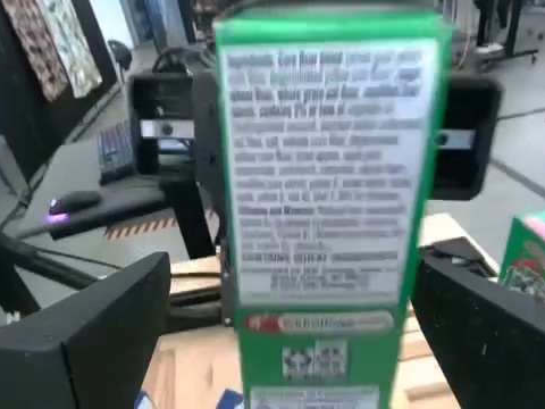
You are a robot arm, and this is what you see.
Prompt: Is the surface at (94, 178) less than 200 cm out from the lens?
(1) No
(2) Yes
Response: (2)

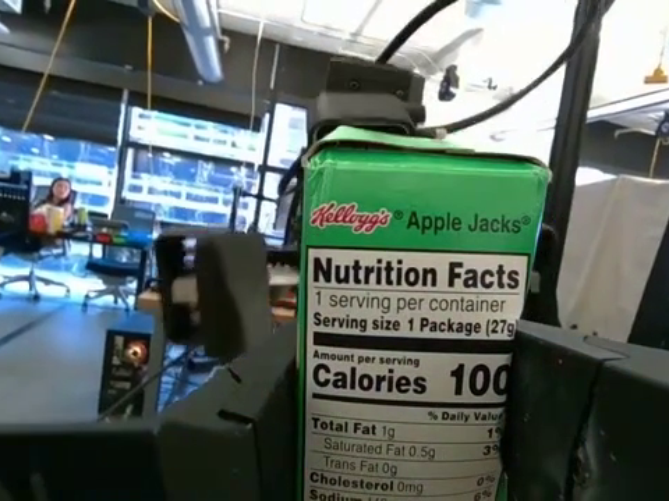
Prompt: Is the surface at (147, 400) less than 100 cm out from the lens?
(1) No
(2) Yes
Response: (1)

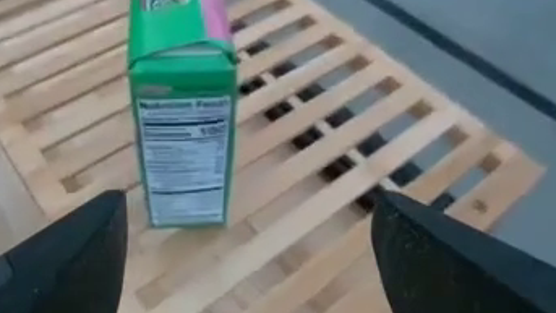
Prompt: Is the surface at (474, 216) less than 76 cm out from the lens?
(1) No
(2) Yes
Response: (2)

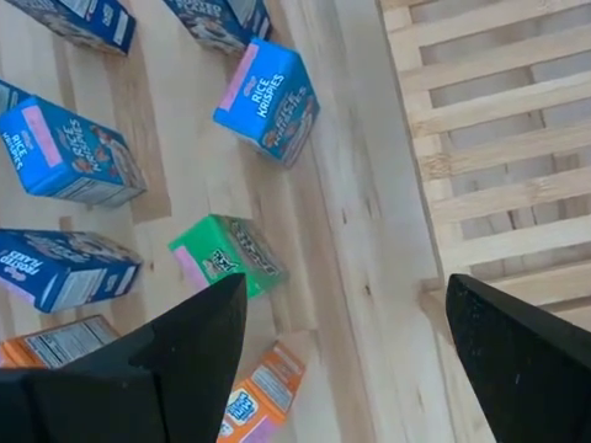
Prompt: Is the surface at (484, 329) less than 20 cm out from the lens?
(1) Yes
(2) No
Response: (1)

